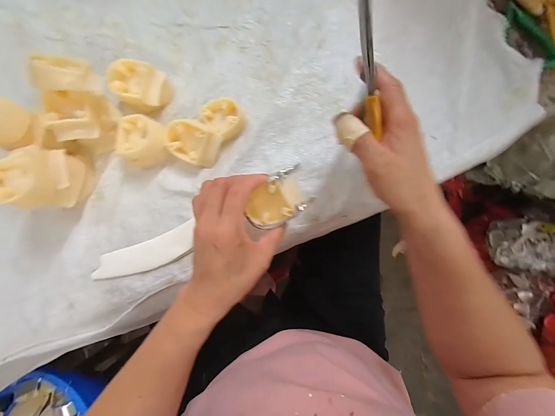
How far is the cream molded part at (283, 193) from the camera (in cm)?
23.8
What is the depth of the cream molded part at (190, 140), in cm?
28.8
